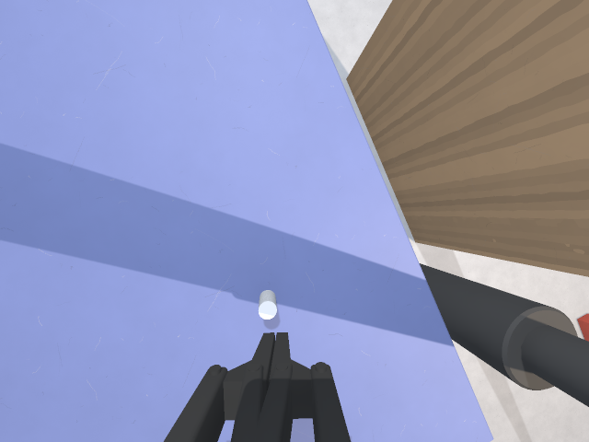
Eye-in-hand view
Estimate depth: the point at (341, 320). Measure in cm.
25.6
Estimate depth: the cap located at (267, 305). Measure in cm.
21.5
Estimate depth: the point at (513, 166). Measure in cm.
48.9
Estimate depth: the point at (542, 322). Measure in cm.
25.8
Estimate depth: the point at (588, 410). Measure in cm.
109.2
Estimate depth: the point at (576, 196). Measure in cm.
41.5
